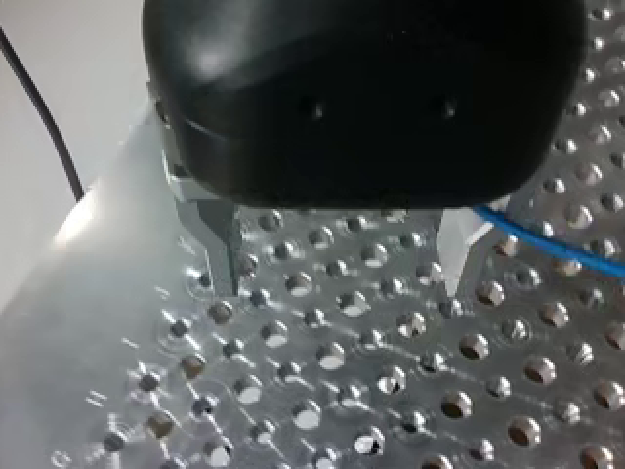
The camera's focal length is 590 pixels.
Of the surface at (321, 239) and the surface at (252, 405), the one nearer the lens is the surface at (252, 405).
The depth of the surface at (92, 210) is 23 cm.
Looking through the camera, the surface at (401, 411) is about 18 cm away.
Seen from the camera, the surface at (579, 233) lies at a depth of 21 cm.
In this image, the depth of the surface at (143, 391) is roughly 19 cm.
